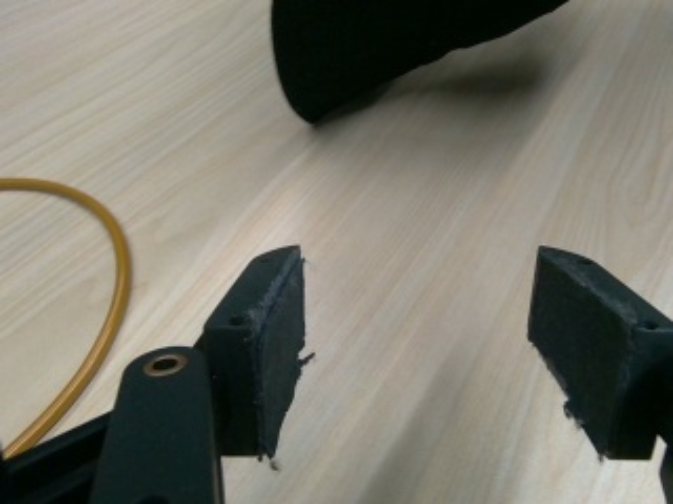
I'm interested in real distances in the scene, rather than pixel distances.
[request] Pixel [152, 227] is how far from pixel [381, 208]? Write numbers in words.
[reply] Eleven centimetres.
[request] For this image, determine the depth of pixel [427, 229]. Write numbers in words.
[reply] Twenty centimetres.
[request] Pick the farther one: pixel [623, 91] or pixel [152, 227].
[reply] Pixel [623, 91].
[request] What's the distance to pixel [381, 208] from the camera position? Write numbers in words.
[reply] Twenty-one centimetres.
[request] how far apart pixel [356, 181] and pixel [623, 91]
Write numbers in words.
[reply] Seventeen centimetres.
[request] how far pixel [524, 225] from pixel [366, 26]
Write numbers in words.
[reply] Twelve centimetres.
